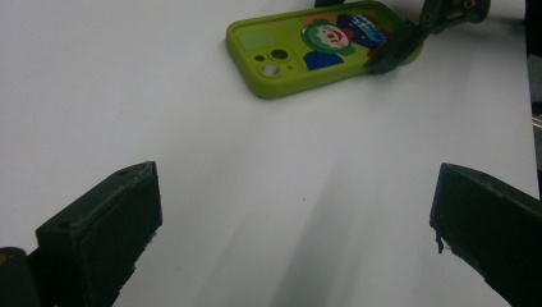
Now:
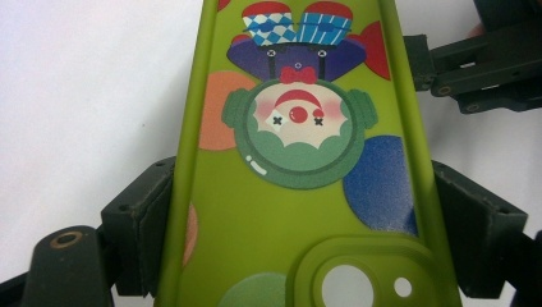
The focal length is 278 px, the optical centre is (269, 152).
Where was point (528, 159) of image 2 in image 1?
[494, 156]
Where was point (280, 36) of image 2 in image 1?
out of view
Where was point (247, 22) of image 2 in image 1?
out of view
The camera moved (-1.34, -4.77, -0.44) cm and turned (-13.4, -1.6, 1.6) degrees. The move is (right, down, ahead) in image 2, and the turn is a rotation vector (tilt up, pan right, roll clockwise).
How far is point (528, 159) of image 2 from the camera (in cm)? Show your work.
Same point in image 1: (494, 156)
Lens distortion: small
Corrected for the turn = (494, 156) rotated by (13.4, 1.6, -1.6) degrees = (513, 82)
Disparity in y = 82 - 159 = -77 px
Pixels from centre = 82 - 152 = -70 px
Depth = (focal length × move down - pixels from centre × move ahead) / disparity = (278 × (-4.77) - (-70) × (-0.44)) / (-77) = (-1326.06 - 30.8) / (-77) = -1356.86 / (-77) = 17.6 cm
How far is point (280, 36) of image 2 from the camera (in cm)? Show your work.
Same point in image 1: out of view, so can't triangulate
Depth by eye ≈ 8.7 cm
